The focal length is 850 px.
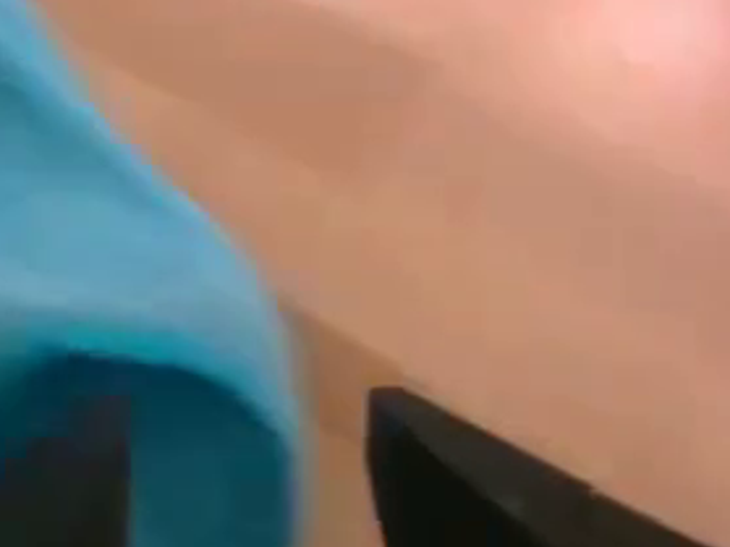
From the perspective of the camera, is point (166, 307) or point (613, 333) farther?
point (613, 333)

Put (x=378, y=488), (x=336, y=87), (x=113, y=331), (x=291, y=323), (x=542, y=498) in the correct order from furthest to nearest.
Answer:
(x=336, y=87), (x=291, y=323), (x=113, y=331), (x=378, y=488), (x=542, y=498)

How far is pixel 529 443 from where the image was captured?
16.9 centimetres

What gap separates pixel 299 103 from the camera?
20.2 cm

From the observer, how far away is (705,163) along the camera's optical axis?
20.0 cm

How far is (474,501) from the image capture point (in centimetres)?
8.1

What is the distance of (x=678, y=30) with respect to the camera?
21.8cm

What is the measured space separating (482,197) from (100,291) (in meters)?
0.09

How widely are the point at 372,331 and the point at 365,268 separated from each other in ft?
0.05

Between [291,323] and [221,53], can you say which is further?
[221,53]

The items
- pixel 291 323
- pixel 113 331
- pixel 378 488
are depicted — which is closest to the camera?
pixel 378 488

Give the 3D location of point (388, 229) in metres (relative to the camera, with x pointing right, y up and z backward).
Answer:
(0.004, 0.010, -0.188)

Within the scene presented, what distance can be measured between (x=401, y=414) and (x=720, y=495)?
9.3 centimetres

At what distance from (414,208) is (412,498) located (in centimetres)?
10.4

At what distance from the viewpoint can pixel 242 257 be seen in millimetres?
167

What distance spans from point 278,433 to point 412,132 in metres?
0.08

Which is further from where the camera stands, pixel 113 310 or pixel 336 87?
pixel 336 87

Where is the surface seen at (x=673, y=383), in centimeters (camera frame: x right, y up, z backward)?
(5.7, -2.1, -17.6)

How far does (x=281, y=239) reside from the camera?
0.18 meters

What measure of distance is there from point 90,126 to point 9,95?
19 mm

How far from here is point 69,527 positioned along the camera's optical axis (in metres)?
0.06

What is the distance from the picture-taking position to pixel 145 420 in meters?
0.15

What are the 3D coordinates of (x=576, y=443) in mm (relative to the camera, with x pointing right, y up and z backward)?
(38, -32, -170)
